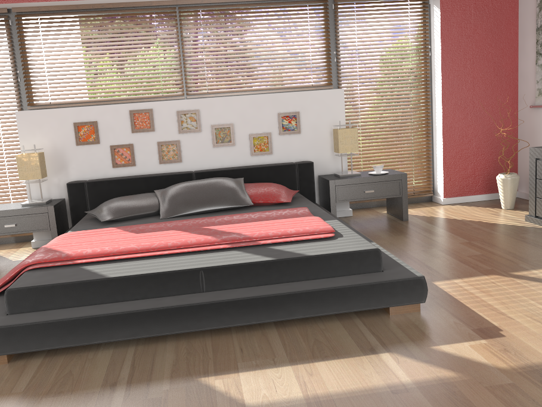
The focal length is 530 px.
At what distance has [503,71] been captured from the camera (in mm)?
5190

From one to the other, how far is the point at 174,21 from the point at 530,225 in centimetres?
355

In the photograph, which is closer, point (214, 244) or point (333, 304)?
point (333, 304)

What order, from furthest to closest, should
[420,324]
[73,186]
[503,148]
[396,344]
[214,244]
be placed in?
[503,148] > [73,186] > [214,244] > [420,324] > [396,344]

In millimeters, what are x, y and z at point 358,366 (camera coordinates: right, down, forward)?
(352, 659, 2147)

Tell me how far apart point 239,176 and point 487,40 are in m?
2.75

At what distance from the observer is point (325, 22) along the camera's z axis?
5.07m

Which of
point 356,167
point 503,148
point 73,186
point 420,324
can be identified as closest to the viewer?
point 420,324

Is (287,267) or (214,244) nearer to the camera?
(287,267)

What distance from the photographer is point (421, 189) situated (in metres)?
5.45

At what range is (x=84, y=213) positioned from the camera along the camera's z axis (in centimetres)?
453

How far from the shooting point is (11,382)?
221cm

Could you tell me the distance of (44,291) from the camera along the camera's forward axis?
8.19ft

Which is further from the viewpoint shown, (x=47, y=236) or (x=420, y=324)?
(x=47, y=236)

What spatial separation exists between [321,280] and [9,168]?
349cm

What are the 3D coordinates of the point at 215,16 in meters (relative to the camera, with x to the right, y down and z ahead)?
(-0.52, -1.75, 4.93)

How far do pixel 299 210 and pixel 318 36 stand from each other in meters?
2.16

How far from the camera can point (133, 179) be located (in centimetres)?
454

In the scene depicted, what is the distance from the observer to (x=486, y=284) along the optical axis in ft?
9.74

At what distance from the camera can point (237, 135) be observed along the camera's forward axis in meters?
4.80

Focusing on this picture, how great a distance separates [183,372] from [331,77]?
361 cm

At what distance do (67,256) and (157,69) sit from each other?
2.53m

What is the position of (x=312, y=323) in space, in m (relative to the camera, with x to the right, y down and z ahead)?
(0.21, 0.59, 2.61)
